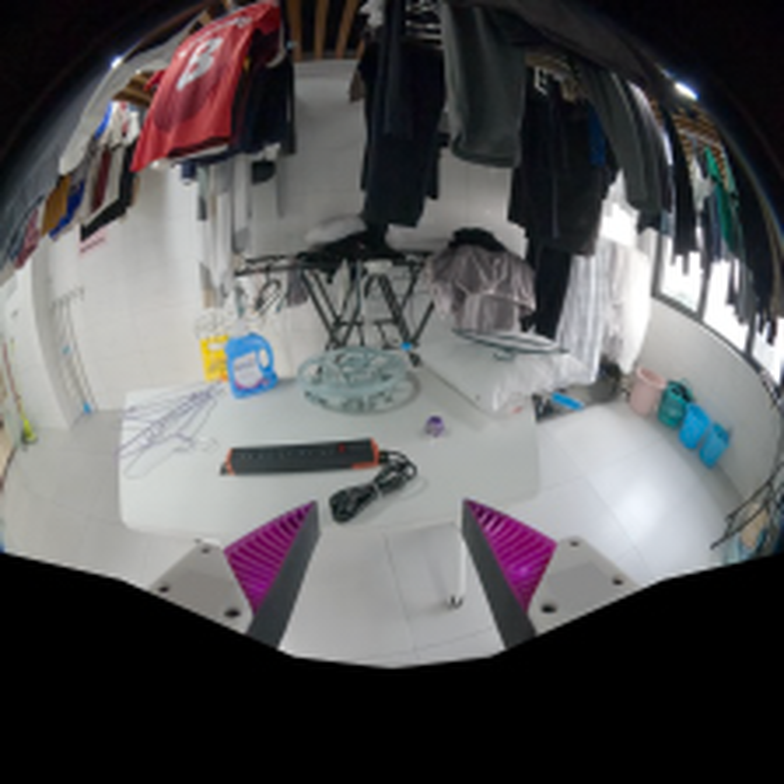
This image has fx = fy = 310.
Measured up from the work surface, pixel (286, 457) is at 3.6 cm.
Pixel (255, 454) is 4.3 cm above the work surface.
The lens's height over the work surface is 46.3 cm.
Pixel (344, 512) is 1.9 cm above the work surface.
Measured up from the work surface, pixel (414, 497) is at 0.0 cm.
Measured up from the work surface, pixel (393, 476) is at 2.9 cm.
